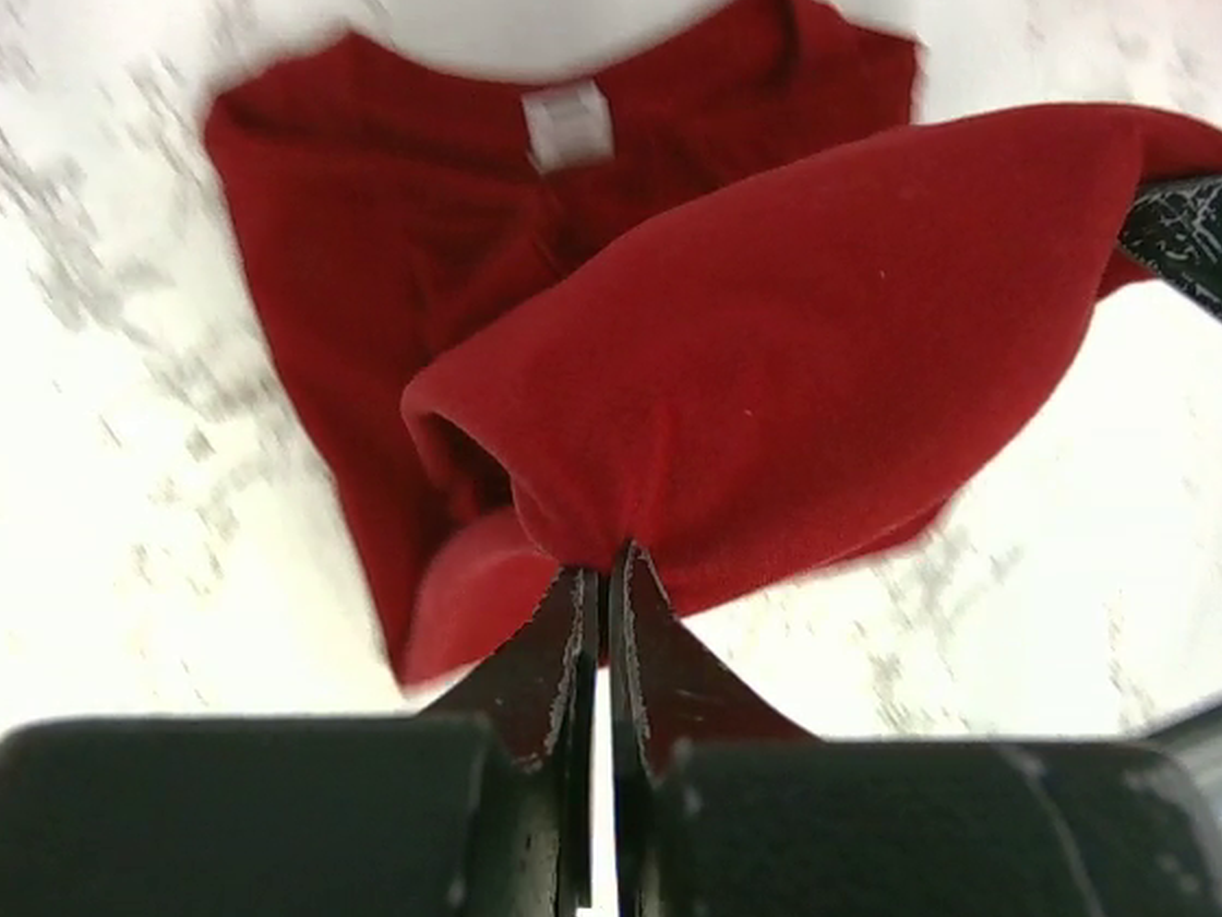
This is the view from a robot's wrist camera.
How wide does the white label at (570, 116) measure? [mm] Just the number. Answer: 28
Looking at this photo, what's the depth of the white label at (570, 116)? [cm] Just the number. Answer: 27.1
